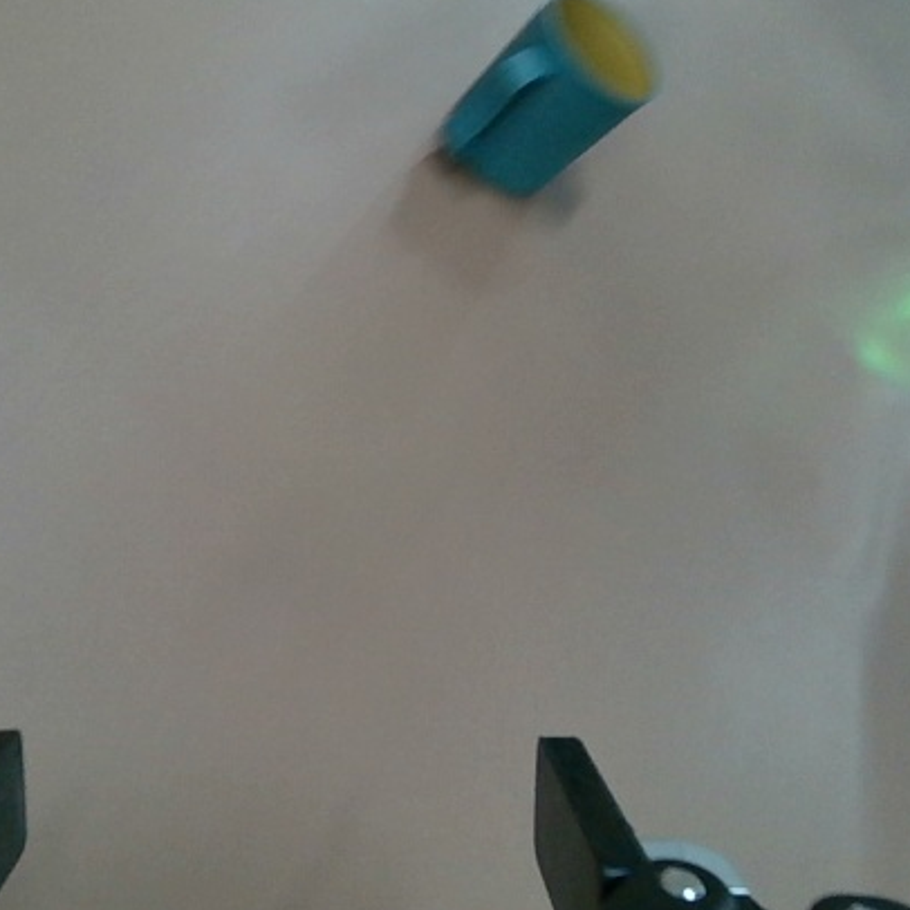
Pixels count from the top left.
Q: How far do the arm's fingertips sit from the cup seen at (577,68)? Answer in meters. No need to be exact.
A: 0.41 m
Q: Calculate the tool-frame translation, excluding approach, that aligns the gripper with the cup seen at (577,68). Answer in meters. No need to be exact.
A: 0.14 m right and 0.23 m up
